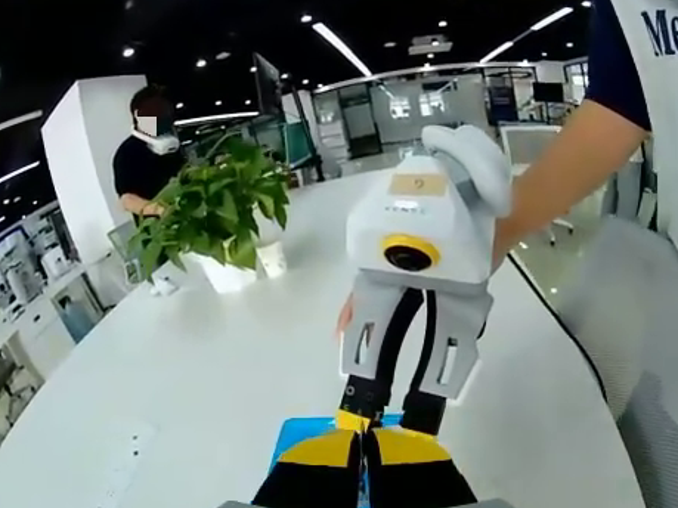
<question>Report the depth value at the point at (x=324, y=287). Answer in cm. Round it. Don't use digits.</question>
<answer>sixty-one centimetres</answer>
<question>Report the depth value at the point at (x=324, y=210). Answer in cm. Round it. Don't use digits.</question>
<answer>one hundred seventeen centimetres</answer>
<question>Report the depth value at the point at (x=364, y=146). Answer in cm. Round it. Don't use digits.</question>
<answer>five hundred ninety-four centimetres</answer>
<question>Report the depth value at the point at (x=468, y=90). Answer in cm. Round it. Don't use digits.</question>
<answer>five hundred fourteen centimetres</answer>
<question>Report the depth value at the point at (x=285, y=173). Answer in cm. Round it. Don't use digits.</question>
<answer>sixty-seven centimetres</answer>
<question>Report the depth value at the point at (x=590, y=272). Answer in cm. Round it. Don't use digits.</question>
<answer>thirty-two centimetres</answer>
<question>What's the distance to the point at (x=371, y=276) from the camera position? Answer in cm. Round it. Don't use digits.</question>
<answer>nineteen centimetres</answer>
